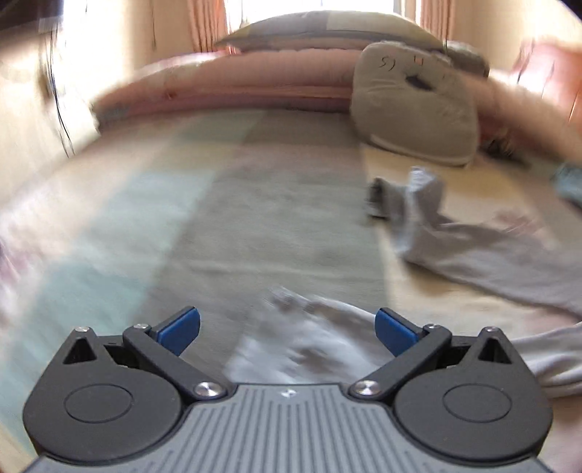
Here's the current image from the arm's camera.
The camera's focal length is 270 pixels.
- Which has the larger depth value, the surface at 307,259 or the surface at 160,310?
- the surface at 307,259
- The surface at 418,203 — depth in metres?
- about 0.282 metres
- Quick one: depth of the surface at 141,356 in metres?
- about 0.071 metres
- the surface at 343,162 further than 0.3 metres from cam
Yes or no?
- yes
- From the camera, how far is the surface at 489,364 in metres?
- about 0.057 metres
